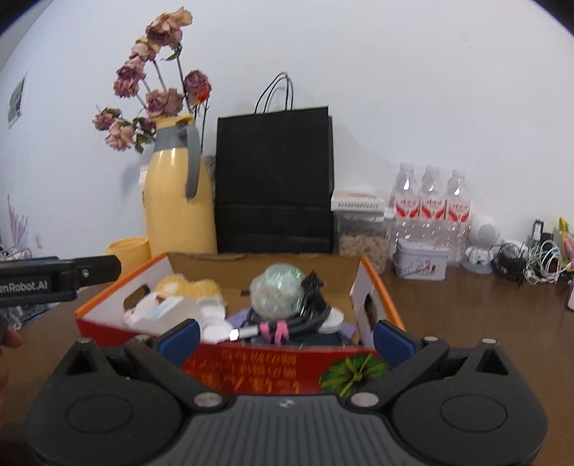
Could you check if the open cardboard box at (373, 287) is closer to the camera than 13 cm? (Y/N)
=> N
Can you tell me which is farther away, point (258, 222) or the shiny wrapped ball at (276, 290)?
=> point (258, 222)
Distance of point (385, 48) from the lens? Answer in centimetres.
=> 45.3 cm
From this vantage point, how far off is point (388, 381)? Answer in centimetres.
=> 6.3 cm
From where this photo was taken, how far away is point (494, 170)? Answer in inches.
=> 18.7 in
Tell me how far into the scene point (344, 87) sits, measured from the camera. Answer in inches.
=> 20.4 in
